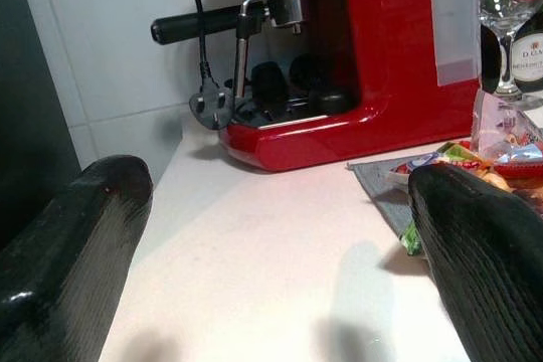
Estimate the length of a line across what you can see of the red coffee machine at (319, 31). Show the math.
True size ≈ 27.7 cm
Edges: (152, 31), (434, 31)
Size in pixels = 434 − 152 = 282 px
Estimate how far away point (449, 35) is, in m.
0.35
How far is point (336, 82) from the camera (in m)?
0.42
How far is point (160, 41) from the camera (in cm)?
44.3
